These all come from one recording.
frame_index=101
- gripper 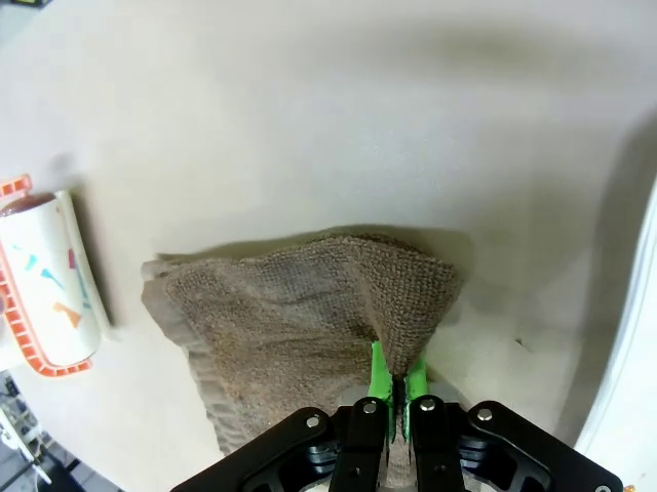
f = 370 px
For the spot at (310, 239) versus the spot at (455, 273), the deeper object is the spot at (310, 239).
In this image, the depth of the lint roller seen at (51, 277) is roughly 18.3 cm.
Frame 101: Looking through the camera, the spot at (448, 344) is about 14.4 cm away.
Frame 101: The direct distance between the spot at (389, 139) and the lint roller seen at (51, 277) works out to 20.1 cm.
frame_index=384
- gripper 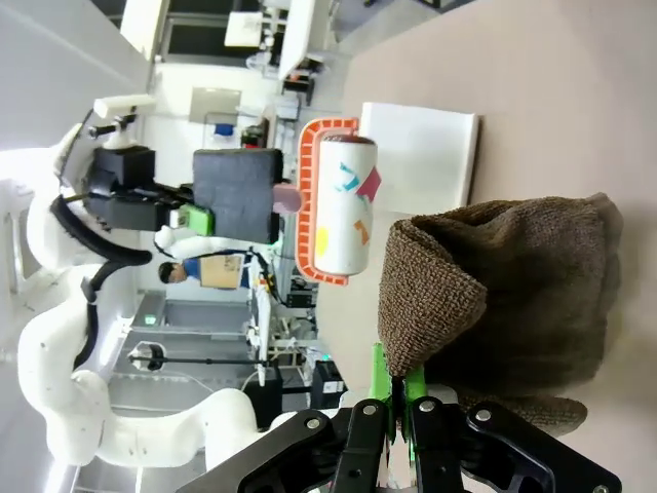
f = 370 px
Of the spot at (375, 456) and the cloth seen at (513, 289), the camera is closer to the spot at (375, 456).
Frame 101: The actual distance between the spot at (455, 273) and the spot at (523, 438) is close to 6.2 cm.
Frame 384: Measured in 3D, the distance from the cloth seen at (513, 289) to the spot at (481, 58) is 27.1 cm.
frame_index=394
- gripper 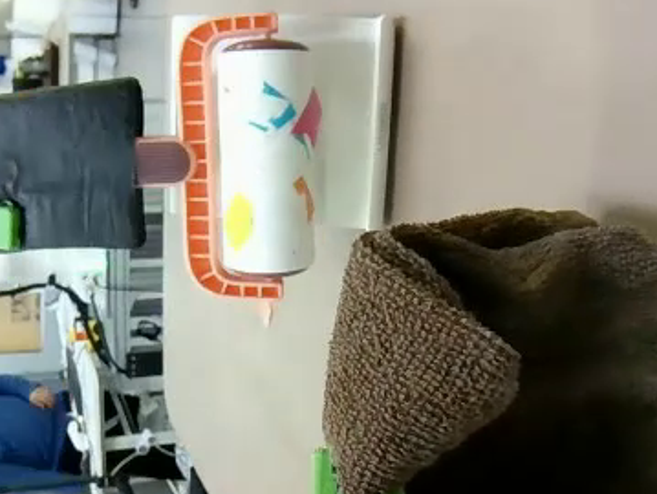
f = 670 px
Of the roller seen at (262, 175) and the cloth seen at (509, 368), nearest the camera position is the cloth.
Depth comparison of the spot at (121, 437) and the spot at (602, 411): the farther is the spot at (121, 437).
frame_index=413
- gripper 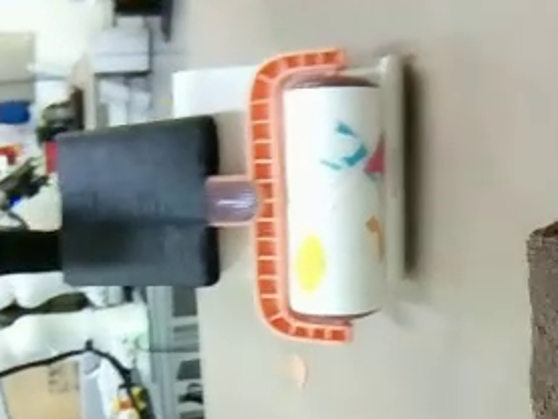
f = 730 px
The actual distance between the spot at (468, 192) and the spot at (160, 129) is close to 13.9 cm.
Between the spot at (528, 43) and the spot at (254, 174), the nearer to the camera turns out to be the spot at (528, 43).
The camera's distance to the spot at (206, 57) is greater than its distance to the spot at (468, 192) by 38.2 cm.
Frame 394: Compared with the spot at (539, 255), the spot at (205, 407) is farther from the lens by 47.6 cm.
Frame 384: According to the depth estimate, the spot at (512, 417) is 8.7 cm from the camera.
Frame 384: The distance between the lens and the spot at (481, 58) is 30.7 cm.
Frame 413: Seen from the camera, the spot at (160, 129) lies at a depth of 33.1 cm.
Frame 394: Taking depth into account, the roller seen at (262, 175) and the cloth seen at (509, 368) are 18.7 cm apart.
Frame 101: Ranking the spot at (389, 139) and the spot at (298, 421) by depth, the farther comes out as the spot at (389, 139).
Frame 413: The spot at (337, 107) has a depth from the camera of 30.2 cm.
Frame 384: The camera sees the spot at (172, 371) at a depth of 413.4 cm.
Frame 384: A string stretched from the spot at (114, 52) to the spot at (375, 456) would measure 464.9 cm.
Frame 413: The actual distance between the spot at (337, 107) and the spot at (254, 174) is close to 5.0 cm.
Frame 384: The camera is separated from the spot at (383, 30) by 226.2 cm.
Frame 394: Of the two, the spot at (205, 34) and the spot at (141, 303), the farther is the spot at (141, 303).
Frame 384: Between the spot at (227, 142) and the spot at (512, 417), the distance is 570.9 cm.
